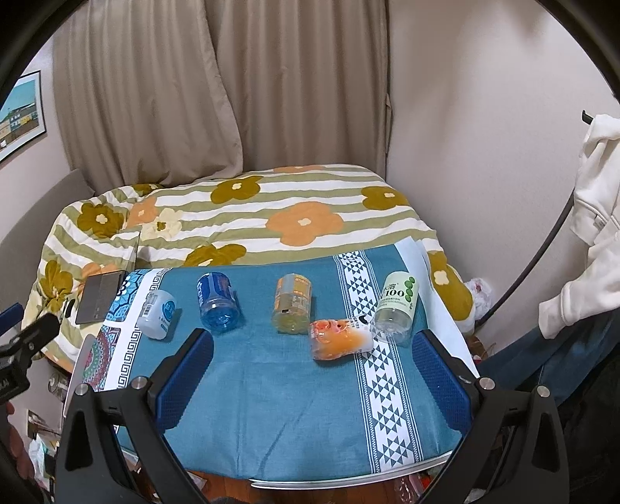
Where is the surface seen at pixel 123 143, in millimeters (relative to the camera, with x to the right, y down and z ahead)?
(-1184, -763, 1009)

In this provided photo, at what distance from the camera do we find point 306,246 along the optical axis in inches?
31.63

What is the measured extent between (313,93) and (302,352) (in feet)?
4.477

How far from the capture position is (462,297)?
548 millimetres

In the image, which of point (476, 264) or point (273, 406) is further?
point (476, 264)

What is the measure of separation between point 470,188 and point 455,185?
0.090 meters

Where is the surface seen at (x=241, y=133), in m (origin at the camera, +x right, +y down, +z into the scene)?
(-0.408, -0.765, 1.205)

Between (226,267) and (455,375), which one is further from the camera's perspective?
(226,267)

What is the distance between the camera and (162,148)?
3.761ft

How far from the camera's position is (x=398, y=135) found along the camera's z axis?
1137 millimetres

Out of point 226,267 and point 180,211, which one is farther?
point 180,211

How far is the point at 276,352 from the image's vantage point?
1.129 ft

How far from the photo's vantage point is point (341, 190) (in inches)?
42.14

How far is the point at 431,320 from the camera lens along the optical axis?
0.328 metres

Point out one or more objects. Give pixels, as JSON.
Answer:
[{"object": "white garment", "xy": [593, 233]}]

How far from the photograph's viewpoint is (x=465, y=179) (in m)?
0.738

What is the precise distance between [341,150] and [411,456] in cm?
152.9

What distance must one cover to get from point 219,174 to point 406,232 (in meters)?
1.079
